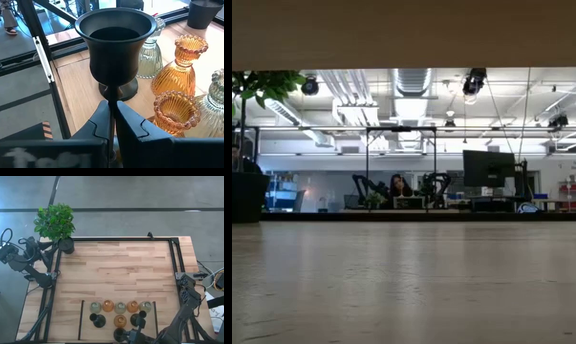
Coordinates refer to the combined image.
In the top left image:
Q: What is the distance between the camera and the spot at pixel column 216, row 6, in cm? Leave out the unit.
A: 58.7
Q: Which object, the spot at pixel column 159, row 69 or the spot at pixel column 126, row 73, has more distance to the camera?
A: spot at pixel column 159, row 69
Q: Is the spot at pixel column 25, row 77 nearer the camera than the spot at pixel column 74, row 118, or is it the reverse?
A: spot at pixel column 74, row 118
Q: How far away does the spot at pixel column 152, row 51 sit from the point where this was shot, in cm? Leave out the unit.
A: 27.2
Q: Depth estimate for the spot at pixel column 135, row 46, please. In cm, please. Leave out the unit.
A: 8.3
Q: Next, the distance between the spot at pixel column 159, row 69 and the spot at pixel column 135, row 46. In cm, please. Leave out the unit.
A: 21.8
